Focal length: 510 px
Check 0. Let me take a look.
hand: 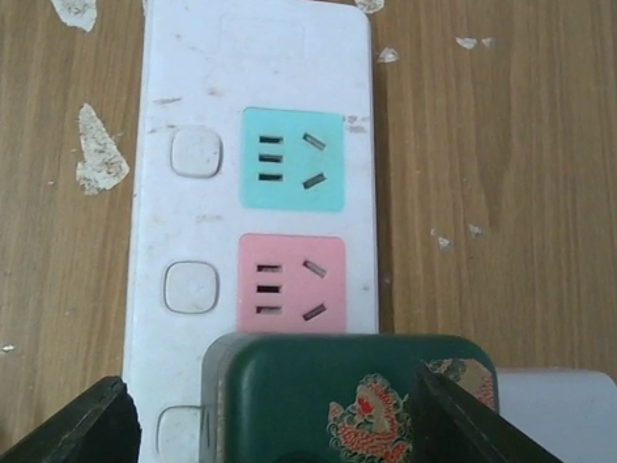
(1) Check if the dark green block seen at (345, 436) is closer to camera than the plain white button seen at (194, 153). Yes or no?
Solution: Yes
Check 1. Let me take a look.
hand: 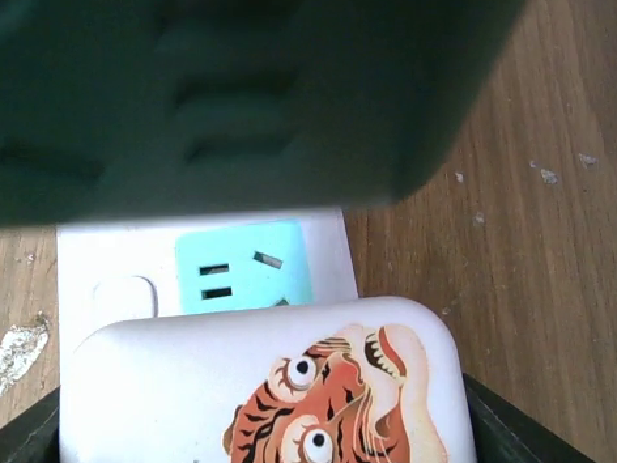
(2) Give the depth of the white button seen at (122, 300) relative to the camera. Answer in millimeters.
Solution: About 127 mm
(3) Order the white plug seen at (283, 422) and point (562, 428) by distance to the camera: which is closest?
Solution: The white plug seen at (283, 422)
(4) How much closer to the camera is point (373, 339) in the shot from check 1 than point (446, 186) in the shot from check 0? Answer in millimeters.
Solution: 143 mm
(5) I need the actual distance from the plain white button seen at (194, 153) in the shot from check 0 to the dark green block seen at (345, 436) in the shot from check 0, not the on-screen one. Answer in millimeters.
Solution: About 97 mm
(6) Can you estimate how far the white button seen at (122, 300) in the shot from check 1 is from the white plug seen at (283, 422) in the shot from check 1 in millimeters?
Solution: About 76 mm
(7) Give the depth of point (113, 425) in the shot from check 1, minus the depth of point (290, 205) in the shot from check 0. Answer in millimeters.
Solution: -97 mm
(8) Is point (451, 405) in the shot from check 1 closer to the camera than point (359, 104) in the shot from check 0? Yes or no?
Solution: Yes
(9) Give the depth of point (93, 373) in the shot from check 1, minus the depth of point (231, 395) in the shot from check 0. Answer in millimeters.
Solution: -28 mm
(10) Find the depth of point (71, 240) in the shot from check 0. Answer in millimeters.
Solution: About 172 mm
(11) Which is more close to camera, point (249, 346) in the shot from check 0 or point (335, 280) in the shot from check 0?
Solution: Point (249, 346) in the shot from check 0
